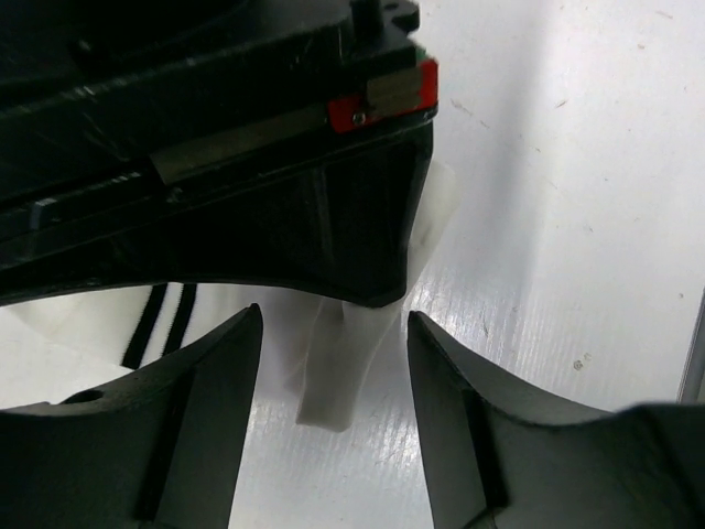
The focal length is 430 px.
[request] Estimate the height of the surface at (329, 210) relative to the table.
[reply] 0.069 m.
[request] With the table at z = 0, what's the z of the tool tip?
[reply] 0.020 m.
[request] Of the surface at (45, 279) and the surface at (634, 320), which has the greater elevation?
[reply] The surface at (45, 279).
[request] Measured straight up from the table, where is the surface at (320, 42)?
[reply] 0.107 m.
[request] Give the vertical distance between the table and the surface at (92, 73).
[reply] 0.111 m.
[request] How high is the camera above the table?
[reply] 0.168 m.
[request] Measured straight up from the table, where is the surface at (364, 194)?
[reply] 0.069 m.
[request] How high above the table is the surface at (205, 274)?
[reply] 0.067 m.
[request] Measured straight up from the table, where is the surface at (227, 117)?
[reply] 0.104 m.
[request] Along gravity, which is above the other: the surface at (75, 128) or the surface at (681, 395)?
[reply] The surface at (75, 128).
